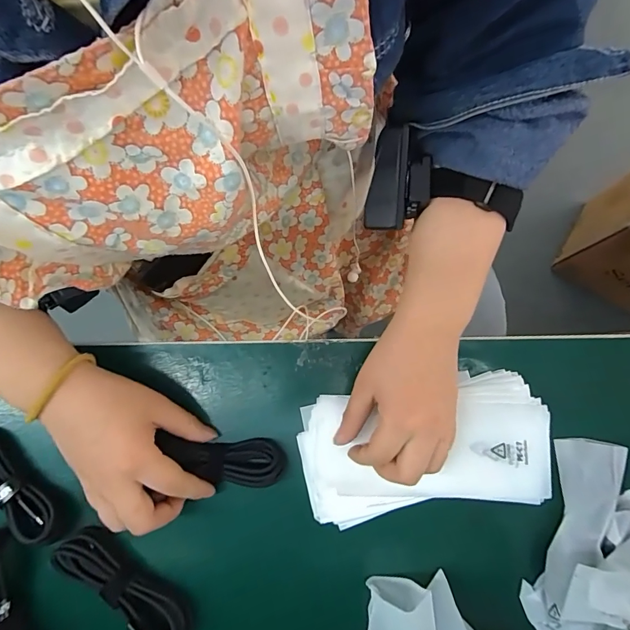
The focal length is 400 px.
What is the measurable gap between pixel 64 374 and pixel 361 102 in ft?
0.833

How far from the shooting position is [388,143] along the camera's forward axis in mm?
273

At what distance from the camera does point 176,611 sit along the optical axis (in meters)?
0.297

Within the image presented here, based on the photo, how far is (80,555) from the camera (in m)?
0.299

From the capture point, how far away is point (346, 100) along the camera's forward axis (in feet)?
0.631

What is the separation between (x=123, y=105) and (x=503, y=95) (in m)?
0.203

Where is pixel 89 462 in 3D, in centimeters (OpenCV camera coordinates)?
(-15.2, 9.9, 27.2)

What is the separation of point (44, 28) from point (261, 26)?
0.077 metres

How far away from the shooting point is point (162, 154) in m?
0.189

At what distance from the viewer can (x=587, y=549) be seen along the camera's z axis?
288mm

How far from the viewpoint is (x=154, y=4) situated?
0.447 ft

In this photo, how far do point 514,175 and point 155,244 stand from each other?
0.227 meters

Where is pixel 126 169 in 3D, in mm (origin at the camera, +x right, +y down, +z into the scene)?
(-90, -70, 191)

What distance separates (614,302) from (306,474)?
1.034m

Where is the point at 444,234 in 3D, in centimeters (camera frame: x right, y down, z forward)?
(8.8, -5.5, 26.8)

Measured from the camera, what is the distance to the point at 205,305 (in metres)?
0.395

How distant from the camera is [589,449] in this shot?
0.296 m

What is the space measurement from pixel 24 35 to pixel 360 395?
0.260 m

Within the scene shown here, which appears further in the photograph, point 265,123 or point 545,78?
point 545,78

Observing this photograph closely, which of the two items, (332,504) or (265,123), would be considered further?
(332,504)

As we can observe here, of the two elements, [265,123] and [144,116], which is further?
[265,123]

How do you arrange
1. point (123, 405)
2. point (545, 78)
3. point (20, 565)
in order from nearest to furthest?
point (545, 78), point (123, 405), point (20, 565)

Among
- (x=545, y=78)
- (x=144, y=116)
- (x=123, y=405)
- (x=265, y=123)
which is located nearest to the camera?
(x=144, y=116)
